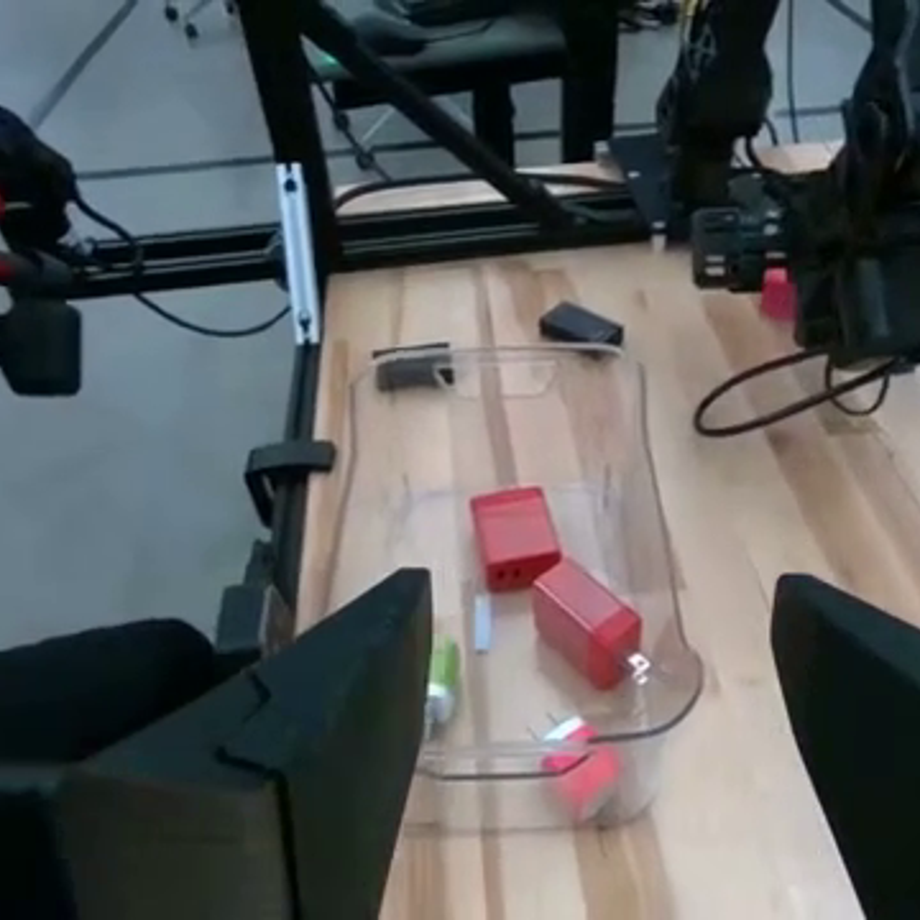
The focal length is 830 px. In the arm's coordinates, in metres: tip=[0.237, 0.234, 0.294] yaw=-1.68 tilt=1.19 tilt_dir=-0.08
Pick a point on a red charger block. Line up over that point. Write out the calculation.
Red charger block: at (517, 545)
Where the gripper would land: below the image
Offset right in the image ≈ -0.035 m
Offset up in the image ≈ 0.259 m
Image right, in the arm's axes = (cos(yaw), sin(yaw)) = (cos(-1.68), sin(-1.68)) = (-0.109, -0.994)
Image up, in the arm's axes = (-sin(yaw), cos(yaw)) = (0.994, -0.109)
Move = offset right × image right + offset up × image up = -0.035 × (-0.109, -0.994) + 0.259 × (0.994, -0.109) = (0.261, 0.007) m
Goal = tip + move = (0.237, 0.234) + (0.261, 0.007) = (0.498, 0.241) m
Length of the move = √(0.261² + 0.007²) = 0.261 m
Already lined up (within 0.02 m)? 0.261 ≥ 0.02, so no
